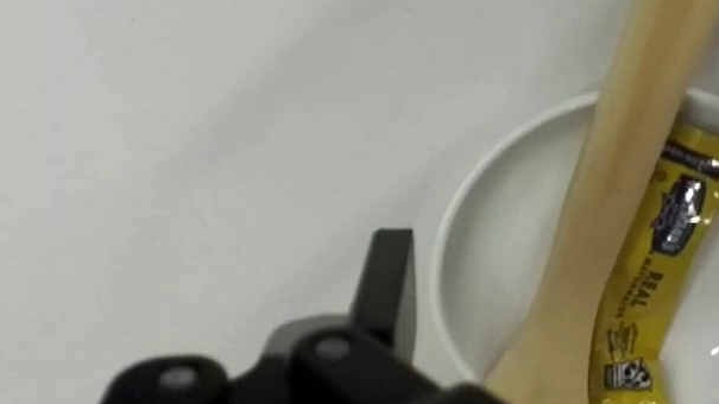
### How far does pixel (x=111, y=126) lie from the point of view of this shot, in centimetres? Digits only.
26.6

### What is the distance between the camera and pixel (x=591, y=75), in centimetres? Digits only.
25.4

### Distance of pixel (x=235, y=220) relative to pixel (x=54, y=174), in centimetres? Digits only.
5.4

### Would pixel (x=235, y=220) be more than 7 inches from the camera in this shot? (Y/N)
Y.

